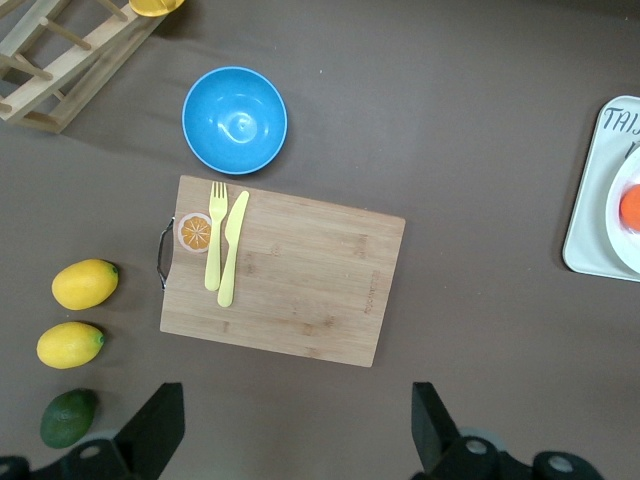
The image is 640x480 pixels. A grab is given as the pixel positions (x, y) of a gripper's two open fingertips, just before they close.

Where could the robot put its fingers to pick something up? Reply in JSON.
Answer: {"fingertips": [[54, 318], [96, 362]]}

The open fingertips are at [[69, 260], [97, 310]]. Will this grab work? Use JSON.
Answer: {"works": true}

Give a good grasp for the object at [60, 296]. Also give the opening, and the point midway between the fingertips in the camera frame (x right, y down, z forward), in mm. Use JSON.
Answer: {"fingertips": [[74, 256], [104, 308]], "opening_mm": 85, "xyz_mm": [-338, 56, 556]}

